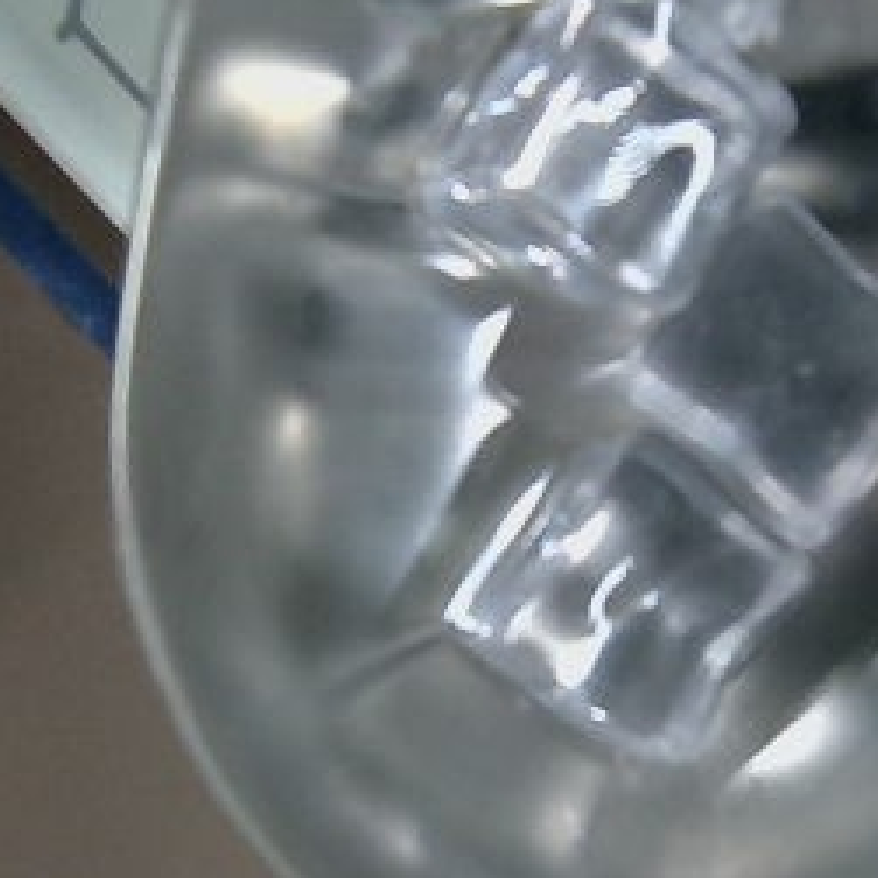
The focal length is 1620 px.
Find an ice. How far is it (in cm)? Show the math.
Pixel: (620, 592)
Endpoints: (552, 707), (705, 477)
Apparent span = √((705 − 552)² + (707 − 477)²) = 276 px
Real span ≈ 2.3 cm
Depth = focal length × real span ÷ apparent span = 1620 × 2.3 ÷ 276 = 13.5 cm
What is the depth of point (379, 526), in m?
0.129
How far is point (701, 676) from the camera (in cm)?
12.7
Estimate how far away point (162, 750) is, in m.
0.315
